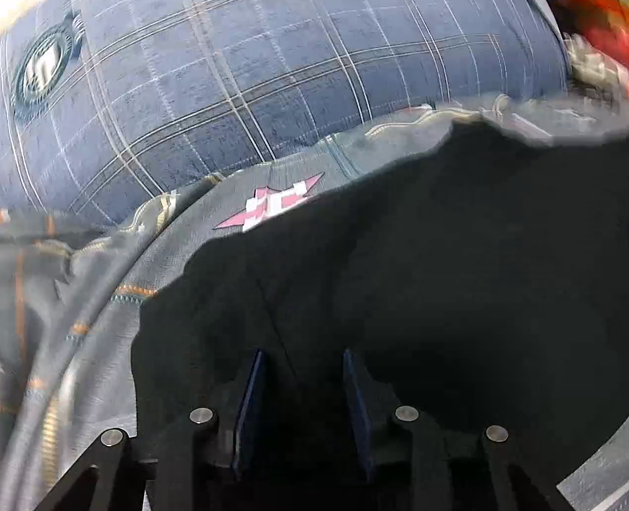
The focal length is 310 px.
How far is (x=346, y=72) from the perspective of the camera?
1.175 ft

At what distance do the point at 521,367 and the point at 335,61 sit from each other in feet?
1.305

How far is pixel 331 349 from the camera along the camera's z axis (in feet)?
0.383

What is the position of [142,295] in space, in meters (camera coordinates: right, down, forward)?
(-0.125, 0.027, 0.196)

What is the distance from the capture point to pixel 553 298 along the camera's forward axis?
114 millimetres

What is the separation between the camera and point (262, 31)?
31.2 cm

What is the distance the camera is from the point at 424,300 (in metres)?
0.127

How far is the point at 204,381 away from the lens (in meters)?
0.105

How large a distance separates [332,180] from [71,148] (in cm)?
33.7

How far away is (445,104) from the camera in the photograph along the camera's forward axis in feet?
1.361

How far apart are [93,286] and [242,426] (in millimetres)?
247

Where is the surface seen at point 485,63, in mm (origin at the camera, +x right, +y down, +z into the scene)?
(297, -340, 392)

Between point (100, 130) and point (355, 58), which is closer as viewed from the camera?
point (100, 130)

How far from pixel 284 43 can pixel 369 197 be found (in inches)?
11.56

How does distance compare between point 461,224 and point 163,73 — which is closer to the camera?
point 461,224

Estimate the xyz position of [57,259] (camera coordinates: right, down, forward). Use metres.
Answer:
(-0.289, -0.002, 0.255)

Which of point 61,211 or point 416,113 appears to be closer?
point 61,211

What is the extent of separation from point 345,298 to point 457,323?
5.1 cm

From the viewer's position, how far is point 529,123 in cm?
30.1

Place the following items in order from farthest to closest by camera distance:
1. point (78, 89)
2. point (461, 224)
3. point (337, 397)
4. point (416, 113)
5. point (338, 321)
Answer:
point (416, 113)
point (78, 89)
point (461, 224)
point (338, 321)
point (337, 397)

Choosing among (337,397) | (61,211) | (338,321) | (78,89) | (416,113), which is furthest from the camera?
(416,113)

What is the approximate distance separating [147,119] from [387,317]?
357 mm

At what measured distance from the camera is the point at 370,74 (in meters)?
0.368
